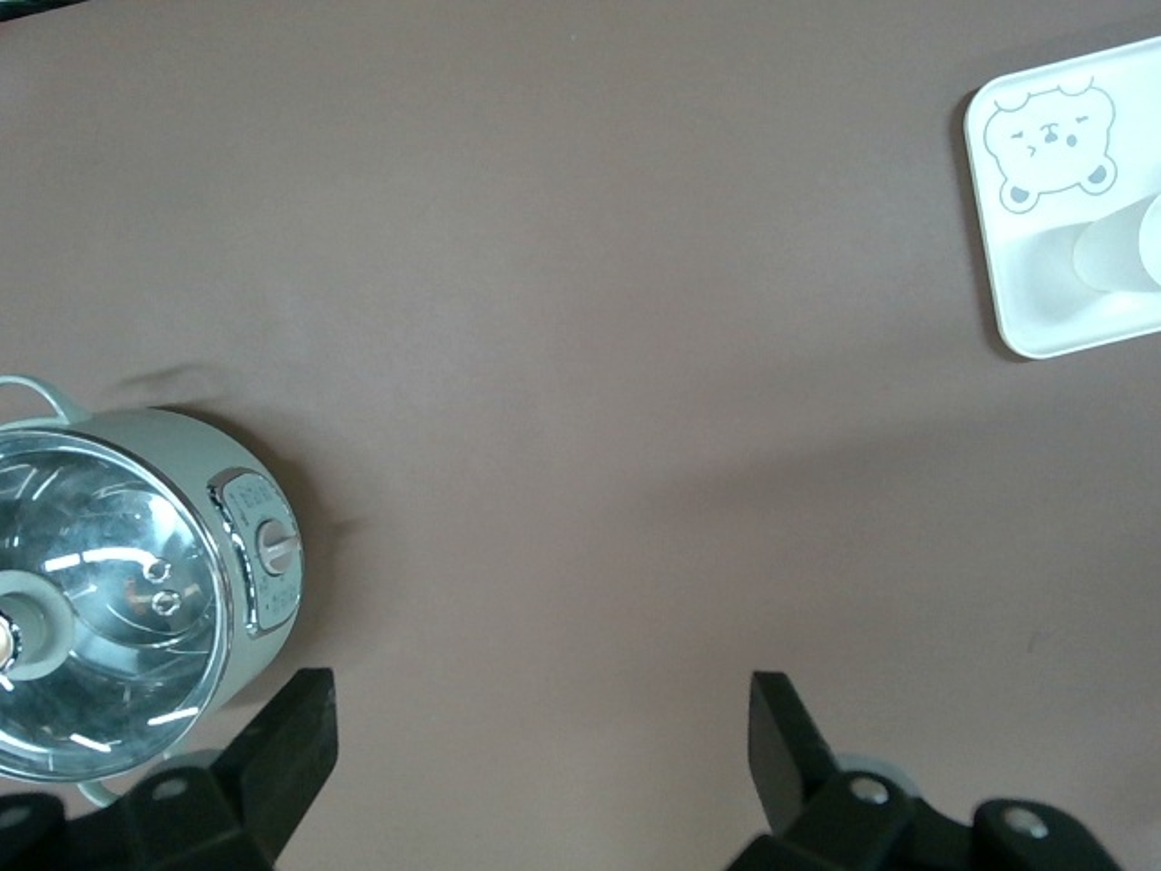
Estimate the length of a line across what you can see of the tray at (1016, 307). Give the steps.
True span ≈ 22.3 cm
Edges: (1058, 62), (1104, 343)
Span in pixels = sqrt((1104 - 1058)^2 + (343 - 62)^2) = 285 px
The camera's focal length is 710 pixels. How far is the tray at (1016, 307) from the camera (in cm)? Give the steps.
Depth = focal length * true span / span in pixels = 710 * 22.3 / 285 = 55.6 cm
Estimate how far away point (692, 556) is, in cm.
59.1
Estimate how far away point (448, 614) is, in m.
0.60
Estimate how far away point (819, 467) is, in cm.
58.3
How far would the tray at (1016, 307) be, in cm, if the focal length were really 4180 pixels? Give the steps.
Depth = focal length * true span / span in pixels = 4180 * 22.3 / 285 = 327.1 cm
